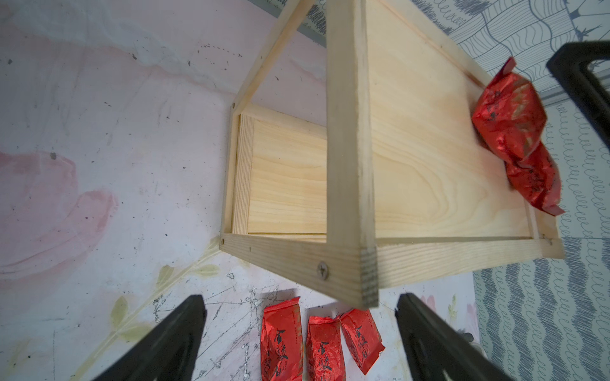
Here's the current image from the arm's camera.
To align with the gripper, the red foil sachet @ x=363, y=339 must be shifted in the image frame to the left.
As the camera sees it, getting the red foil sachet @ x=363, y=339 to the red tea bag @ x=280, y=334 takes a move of 0.122m left, 0.049m up and 0.063m back.
